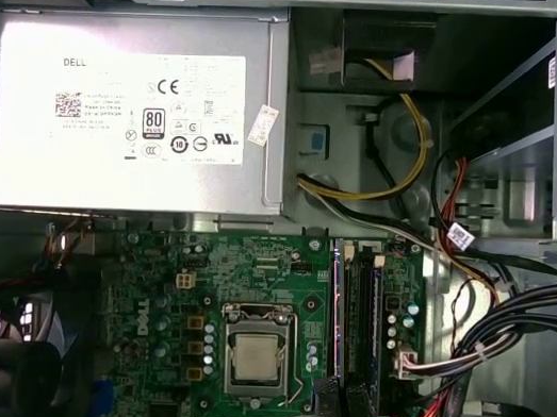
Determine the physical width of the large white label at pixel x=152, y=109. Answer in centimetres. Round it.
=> 4 cm
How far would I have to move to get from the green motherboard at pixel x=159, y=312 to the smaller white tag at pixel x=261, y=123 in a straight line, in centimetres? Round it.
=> 20 cm
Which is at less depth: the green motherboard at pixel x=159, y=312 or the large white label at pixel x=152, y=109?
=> The large white label
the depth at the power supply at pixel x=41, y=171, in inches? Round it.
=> 6 in
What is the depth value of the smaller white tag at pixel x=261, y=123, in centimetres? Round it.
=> 16 cm
